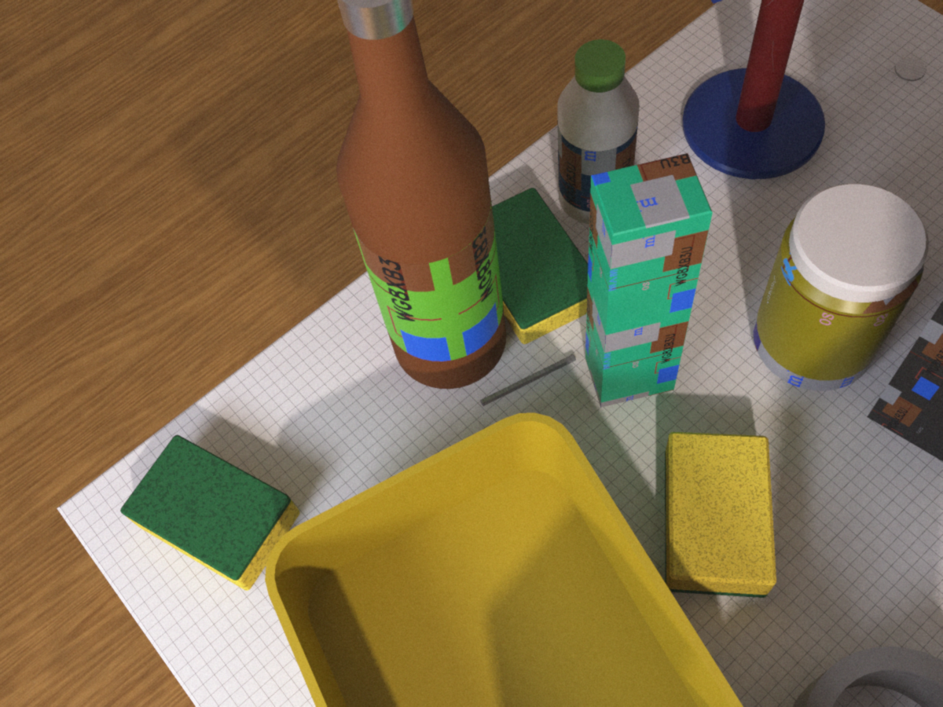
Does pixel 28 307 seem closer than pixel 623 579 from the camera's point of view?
No

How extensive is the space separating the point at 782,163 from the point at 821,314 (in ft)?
0.628

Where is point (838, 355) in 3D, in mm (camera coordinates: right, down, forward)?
(212, 1, 577)

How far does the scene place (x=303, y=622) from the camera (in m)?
0.554

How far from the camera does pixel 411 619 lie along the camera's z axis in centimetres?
57.8

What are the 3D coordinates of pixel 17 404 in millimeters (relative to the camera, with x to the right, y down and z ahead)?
(-693, 77, 1523)

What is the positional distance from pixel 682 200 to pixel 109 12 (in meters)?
1.740

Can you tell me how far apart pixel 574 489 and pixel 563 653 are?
0.304 feet

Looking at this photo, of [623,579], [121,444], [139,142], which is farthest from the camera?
[139,142]

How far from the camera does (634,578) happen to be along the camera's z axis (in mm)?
539

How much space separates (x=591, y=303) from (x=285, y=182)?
3.931 feet

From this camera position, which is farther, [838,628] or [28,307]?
[28,307]

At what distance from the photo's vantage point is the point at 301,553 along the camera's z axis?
548 mm

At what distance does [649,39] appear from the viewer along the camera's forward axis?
5.759 feet

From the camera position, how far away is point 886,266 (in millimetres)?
523

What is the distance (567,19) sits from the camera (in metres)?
1.795

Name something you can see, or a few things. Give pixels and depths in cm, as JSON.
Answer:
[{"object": "sponge", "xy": [210, 511], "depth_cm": 59.1}]

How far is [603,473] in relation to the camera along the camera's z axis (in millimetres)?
612
